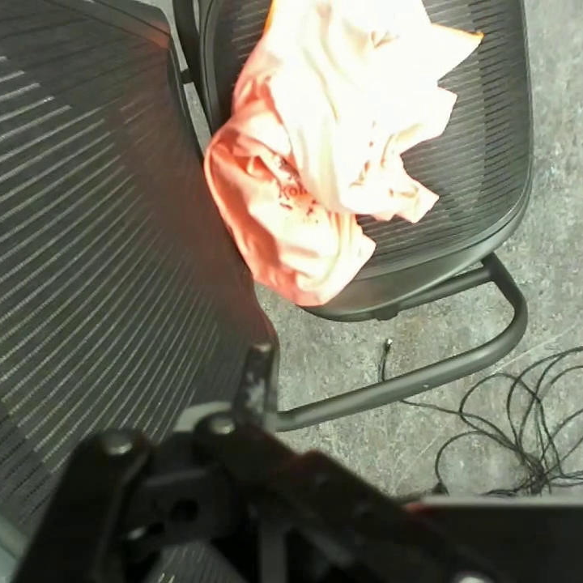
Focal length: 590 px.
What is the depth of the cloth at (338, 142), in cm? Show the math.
Real span ≈ 24.8 cm
Edges: (233, 97), (405, 172)
Span in pixels = √((405 − 233)² + (172 − 97)²) = 188 px
Distance = focal length × real span / span in pixels = 590 × 24.8 / 188 = 77.8 cm
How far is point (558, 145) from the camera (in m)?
1.346
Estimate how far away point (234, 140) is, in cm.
75.4
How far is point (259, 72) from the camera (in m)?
0.720
